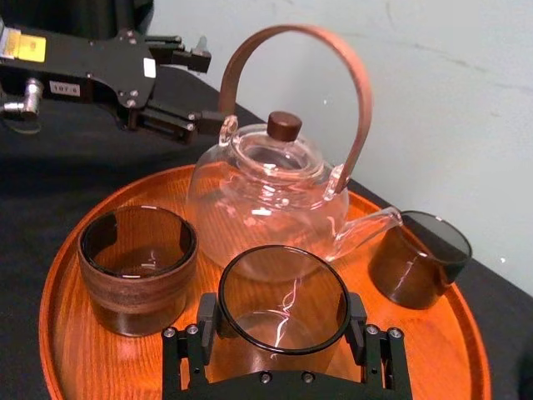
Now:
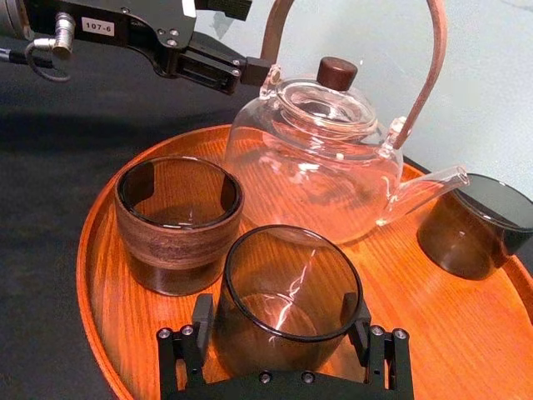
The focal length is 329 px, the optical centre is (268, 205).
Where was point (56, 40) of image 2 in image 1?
[24, 105]
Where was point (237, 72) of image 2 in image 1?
[192, 126]
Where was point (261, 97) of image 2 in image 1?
[221, 144]
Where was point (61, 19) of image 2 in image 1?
[30, 84]
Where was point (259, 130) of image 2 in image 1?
[216, 177]
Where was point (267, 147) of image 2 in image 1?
[223, 193]
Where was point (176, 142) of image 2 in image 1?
[145, 182]
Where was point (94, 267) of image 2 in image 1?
[58, 309]
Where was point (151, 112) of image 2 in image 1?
[125, 151]
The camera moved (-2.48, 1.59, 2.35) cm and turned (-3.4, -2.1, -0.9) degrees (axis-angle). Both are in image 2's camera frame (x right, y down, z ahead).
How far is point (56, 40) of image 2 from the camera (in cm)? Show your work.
Match in image 1: (24, 105)
Lens distortion: small
With the camera's turn undone = (24, 105) rotated by (3.4, 2.1, 0.9) degrees = (39, 82)
Disparity in y = 82 - 40 = 42 px
Pixels from centre = 82 - 205 = -123 px
Depth = (focal length * move down - pixels from centre * move ahead) / disparity = (329 * 1.59 - (-123) * 2.35) / 42 = (523.11 - (-289.05)) / 42 = 812.16 / 42 = 19.3 cm
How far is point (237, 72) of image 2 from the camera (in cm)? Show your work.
Match in image 1: (192, 126)
Lens distortion: small
With the camera's turn undone = (192, 126) rotated by (3.4, 2.1, 0.9) degrees = (205, 105)
Disparity in y = 105 - 72 = 33 px
Pixels from centre = 105 - 205 = -100 px
Depth = (focal length * move down - pixels from centre * move ahead) / disparity = (329 * 1.59 - (-100) * 2.35) / 33 = (523.11 - (-235)) / 33 = 758.11 / 33 = 23.0 cm
